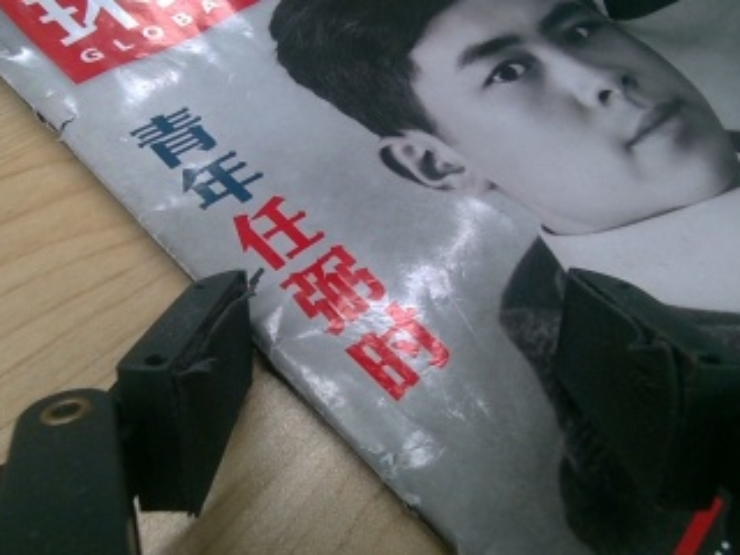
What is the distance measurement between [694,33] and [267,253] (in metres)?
0.16

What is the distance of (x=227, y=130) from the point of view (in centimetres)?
13.1

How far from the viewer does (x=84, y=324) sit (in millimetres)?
107

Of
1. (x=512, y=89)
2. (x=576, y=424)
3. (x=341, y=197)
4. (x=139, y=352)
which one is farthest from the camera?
(x=512, y=89)

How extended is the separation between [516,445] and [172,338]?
69 mm

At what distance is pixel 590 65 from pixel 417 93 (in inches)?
2.18

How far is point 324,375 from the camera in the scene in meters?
0.10

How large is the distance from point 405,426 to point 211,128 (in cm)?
9.0

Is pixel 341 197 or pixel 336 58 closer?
pixel 341 197

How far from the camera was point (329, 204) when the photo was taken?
0.403 ft

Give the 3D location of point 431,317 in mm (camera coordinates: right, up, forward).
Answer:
(13, -9, 111)

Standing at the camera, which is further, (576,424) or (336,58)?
(336,58)

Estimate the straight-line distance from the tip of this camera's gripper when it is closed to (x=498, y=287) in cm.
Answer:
2.4

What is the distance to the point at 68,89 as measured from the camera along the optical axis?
0.434 ft

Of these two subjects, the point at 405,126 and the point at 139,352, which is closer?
the point at 139,352

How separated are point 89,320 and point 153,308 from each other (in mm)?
14

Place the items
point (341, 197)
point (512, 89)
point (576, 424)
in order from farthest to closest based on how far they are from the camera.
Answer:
point (512, 89) → point (341, 197) → point (576, 424)

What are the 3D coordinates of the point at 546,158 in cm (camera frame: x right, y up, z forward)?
(4.7, 3.2, 13.5)

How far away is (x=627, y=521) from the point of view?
0.271 ft

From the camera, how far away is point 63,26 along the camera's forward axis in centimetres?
14.2

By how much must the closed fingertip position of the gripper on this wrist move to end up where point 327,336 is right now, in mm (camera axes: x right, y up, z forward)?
(-15, -5, -8)

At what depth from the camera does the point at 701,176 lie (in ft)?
0.45

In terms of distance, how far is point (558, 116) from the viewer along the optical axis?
14.3 cm

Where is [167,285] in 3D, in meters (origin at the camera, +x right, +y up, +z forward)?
(-0.046, -0.002, 0.113)

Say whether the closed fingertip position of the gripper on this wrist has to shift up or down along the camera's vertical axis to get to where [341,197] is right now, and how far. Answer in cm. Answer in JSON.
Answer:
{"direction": "up", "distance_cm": 2.7}

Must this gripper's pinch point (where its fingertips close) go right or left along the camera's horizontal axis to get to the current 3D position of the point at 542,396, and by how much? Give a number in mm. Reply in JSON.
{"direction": "right", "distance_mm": 29}

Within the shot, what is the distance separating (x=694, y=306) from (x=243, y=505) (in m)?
0.10
